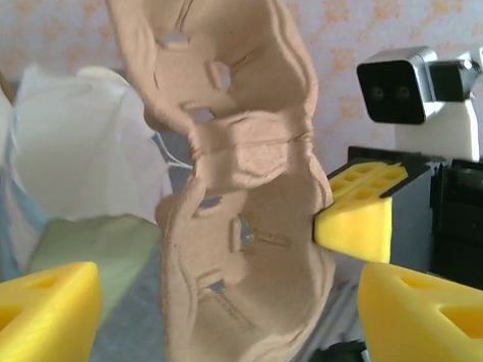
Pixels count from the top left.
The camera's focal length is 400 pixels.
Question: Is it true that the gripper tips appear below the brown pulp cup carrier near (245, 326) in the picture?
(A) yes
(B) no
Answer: B

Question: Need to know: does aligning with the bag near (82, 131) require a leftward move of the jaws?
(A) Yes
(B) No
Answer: A

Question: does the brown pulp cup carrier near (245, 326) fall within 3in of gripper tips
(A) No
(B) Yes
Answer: A

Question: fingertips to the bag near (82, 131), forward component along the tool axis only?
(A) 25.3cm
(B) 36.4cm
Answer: B

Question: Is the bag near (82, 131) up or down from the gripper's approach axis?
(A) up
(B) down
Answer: B

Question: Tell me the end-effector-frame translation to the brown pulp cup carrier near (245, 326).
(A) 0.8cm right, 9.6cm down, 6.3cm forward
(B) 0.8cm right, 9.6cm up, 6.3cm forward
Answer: A

